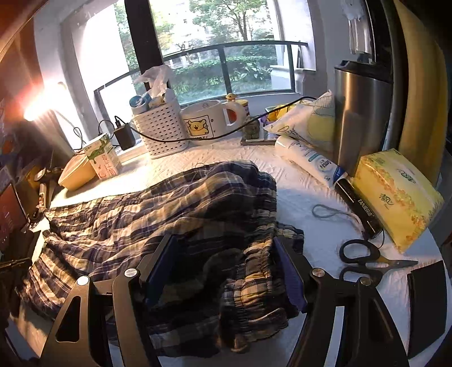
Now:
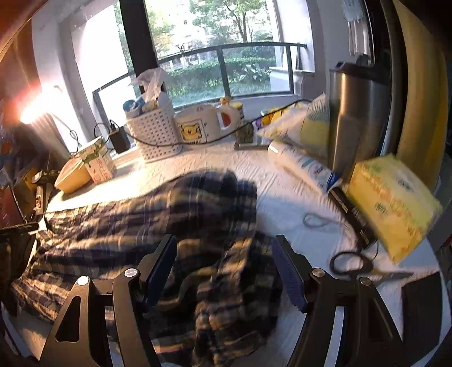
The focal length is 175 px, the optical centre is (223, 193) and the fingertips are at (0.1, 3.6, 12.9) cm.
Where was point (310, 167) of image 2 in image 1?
[317, 161]
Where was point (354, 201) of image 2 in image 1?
[360, 193]
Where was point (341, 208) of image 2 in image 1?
[348, 199]
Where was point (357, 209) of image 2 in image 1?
[363, 201]
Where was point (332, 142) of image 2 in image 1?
[337, 137]
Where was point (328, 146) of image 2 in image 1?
[333, 141]
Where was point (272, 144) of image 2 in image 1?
[279, 139]
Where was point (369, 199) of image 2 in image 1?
[374, 190]
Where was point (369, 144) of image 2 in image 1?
[372, 140]
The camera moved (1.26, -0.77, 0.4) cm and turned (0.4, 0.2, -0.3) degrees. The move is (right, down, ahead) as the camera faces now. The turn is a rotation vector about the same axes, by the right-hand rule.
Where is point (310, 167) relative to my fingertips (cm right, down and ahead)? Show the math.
Match in image 1: (317, 161)
Lens distortion: too large to triangulate
Estimated depth: about 21.8 cm
Right of the camera: about 12.0 cm
Down from the camera: about -3.6 cm
From the fingertips = (right, down, depth) - fingertips = (12.0, -3.6, 21.8) - (0.1, 3.6, 12.9) = (11.9, -7.2, 8.9) cm
Is that point where the fingertips would close? no
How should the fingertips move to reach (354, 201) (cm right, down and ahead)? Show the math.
Match in image 1: (360, 193)
Lens distortion: too large to triangulate
Estimated depth: about 16.7 cm
Right of the camera: about 15.8 cm
Down from the camera: about 0.9 cm
From the fingertips = (right, down, depth) - fingertips = (15.8, 0.9, 16.7) - (0.1, 3.6, 12.9) = (15.7, -2.7, 3.8) cm
Is that point where the fingertips would close? no
